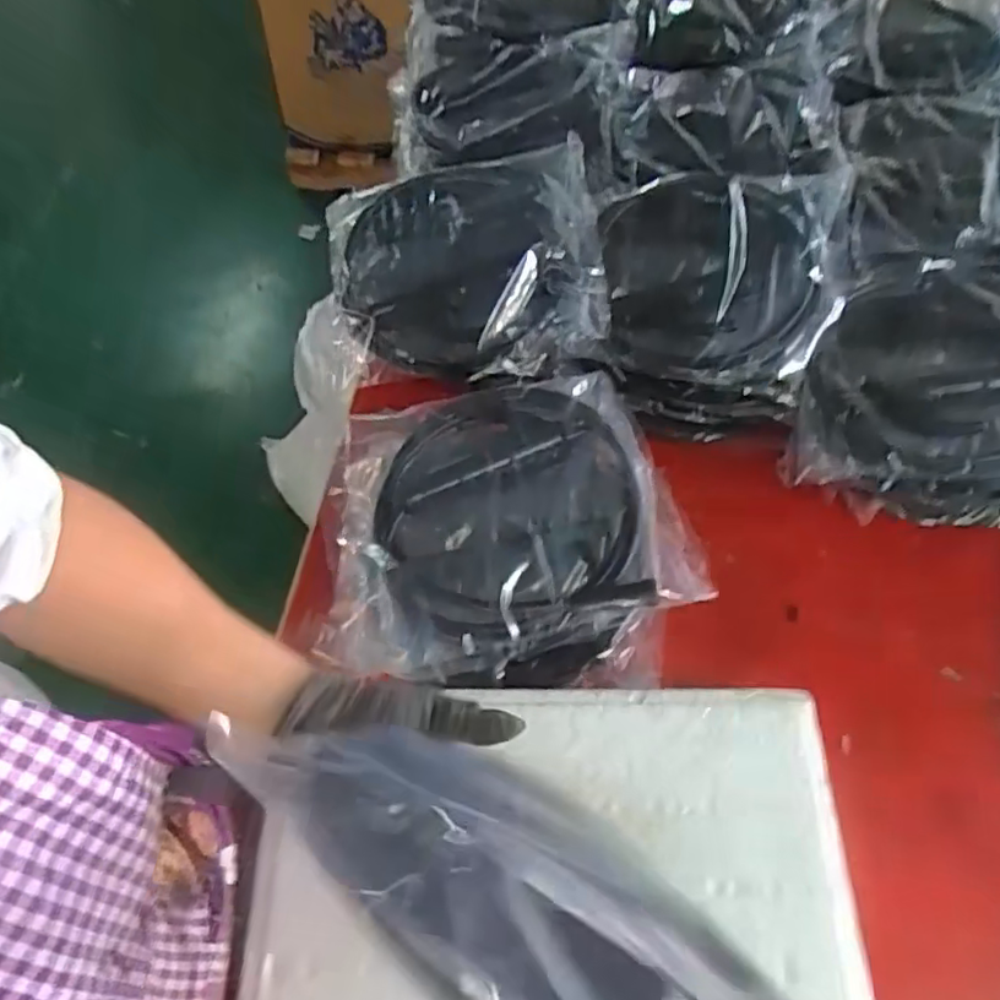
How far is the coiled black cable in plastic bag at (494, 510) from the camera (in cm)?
65.8
